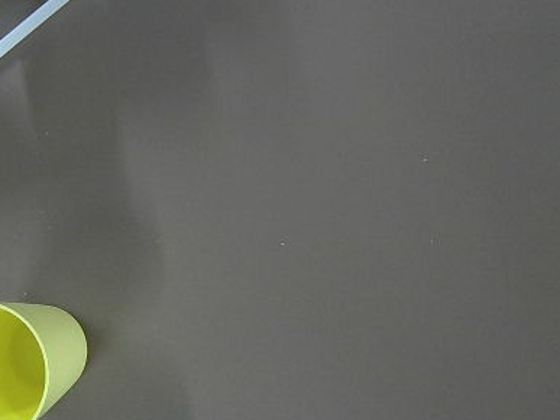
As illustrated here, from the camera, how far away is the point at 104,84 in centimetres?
44.1

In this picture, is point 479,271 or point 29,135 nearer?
point 479,271

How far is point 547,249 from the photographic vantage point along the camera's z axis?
1.345 feet

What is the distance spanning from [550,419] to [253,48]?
29.2 cm

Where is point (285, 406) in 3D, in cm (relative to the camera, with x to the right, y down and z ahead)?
(0.4, 12.2, 42.0)

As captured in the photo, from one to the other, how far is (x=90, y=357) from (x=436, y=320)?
8.70 inches

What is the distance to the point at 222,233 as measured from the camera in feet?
1.408

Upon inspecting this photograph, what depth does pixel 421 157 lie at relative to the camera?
420 mm

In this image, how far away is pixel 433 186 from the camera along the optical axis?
41.8 centimetres

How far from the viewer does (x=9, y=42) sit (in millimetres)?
447

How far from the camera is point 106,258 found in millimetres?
435

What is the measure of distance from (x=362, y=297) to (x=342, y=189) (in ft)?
0.226

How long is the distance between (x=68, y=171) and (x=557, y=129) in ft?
1.020

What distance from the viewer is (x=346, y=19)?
0.427 meters

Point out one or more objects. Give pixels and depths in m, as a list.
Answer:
- cup rack [22, 10]: 0.448 m

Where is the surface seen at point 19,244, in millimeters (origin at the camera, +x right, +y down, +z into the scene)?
(-172, 22, 441)

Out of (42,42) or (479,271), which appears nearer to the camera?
(479,271)
